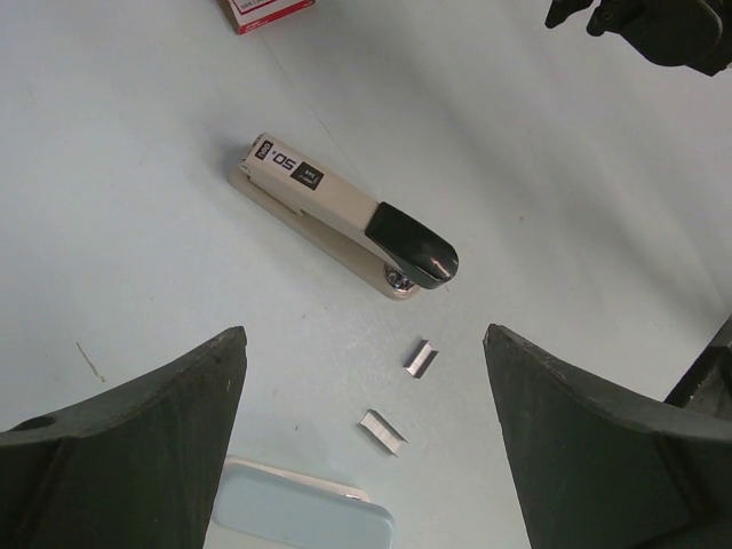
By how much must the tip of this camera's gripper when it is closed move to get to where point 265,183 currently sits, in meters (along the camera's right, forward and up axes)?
(-0.060, 0.115, 0.074)

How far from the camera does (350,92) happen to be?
324 millimetres

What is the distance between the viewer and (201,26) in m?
0.28

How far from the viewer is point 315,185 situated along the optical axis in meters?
0.26

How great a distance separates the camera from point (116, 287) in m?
0.24

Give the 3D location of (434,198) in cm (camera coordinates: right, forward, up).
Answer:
(5.0, 34.9, 6.2)

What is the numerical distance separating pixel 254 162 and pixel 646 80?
48.8cm

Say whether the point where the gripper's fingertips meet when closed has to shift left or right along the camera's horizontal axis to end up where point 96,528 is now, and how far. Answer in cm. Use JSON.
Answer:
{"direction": "left", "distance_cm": 4.1}

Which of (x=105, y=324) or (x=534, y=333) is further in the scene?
(x=534, y=333)

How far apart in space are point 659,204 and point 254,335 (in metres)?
0.47

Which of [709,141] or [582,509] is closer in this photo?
[582,509]

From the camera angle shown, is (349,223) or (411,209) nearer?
(349,223)

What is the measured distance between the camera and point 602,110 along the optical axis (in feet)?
1.52

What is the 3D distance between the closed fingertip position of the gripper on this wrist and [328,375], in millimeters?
155

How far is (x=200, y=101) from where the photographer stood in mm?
274

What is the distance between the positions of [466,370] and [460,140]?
186 mm

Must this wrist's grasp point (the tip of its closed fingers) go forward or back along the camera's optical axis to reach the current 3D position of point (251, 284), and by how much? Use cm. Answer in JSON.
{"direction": "forward", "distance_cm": 12.7}

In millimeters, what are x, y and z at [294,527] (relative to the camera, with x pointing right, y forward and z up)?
(-39, 231, -130)

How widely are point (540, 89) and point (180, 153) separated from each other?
0.33 m

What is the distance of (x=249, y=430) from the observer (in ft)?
0.88

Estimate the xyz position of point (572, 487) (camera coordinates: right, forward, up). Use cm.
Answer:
(3.8, 8.4, -4.0)

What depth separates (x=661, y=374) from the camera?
1.528 ft

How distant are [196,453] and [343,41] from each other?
0.31 m

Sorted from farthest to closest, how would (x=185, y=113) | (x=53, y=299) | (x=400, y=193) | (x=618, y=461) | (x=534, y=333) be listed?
1. (x=534, y=333)
2. (x=400, y=193)
3. (x=185, y=113)
4. (x=53, y=299)
5. (x=618, y=461)

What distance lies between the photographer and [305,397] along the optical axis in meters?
0.29

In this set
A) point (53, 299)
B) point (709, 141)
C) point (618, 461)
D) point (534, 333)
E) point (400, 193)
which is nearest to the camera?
point (618, 461)

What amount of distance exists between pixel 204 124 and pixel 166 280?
0.10m
